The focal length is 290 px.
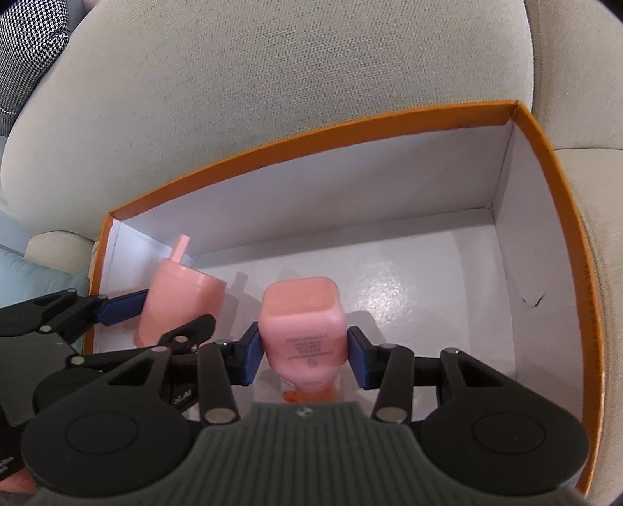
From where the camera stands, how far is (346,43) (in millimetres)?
172

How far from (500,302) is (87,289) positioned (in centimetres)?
51.8

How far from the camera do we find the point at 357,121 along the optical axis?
12.7 centimetres

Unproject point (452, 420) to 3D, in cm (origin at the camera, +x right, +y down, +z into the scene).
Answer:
(3.1, 3.4, 5.2)

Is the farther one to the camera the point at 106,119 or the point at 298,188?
the point at 106,119

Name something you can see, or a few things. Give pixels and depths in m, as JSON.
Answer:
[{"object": "beige sofa", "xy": [273, 97], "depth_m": 0.217}, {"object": "squat pink container", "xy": [302, 331], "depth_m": 0.120}, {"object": "orange-rimmed cardboard box", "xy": [553, 218], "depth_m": 0.095}]

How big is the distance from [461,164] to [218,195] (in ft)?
0.503

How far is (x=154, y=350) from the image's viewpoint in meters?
0.086

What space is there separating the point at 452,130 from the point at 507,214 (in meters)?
0.069

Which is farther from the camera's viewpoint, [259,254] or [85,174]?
[85,174]

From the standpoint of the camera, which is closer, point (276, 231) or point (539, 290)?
point (539, 290)

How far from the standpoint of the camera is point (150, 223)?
21.2 cm

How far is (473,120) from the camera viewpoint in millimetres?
115

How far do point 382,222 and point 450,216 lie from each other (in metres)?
0.052

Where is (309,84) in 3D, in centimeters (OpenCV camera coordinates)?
(0.0, -14.7, 20.4)

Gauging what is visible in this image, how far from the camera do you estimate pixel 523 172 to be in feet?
0.383

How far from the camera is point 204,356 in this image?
8.8 cm

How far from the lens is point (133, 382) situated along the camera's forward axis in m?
0.072
